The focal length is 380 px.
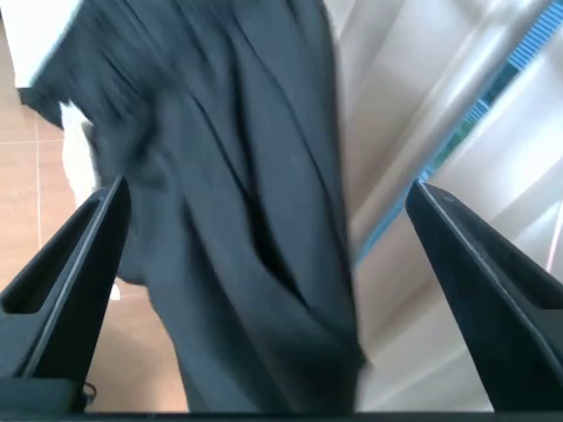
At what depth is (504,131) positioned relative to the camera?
2.047 feet

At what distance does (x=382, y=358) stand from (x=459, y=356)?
24.0cm

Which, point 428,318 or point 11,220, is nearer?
point 428,318

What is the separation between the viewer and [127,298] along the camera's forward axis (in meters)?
1.231

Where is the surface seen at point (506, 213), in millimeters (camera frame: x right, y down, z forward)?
(363, 5, 655)

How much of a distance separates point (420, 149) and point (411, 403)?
24.38 inches

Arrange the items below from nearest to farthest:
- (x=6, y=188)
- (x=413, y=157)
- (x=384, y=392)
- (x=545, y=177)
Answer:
(x=545, y=177) < (x=413, y=157) < (x=384, y=392) < (x=6, y=188)

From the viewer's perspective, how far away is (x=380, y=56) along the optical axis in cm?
80.3

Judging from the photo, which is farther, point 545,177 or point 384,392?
point 384,392

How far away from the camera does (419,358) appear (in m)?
0.889

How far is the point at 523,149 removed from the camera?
0.609 m

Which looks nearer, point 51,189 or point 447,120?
point 447,120

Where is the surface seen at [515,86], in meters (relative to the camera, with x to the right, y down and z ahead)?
(0.343, -0.185, 0.593)

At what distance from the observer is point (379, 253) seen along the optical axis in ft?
3.044

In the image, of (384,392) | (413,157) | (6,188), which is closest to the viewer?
(413,157)

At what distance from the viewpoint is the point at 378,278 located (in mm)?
951

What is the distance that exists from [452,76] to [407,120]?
0.122 m

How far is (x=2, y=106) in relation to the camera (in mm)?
1551

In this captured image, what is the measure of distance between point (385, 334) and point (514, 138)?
56.5cm

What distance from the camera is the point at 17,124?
151.1 centimetres

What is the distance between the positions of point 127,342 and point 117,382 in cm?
12.2

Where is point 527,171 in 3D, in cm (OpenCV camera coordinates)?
(37.0, -6.0, 61.1)

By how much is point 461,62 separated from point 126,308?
1.144 meters
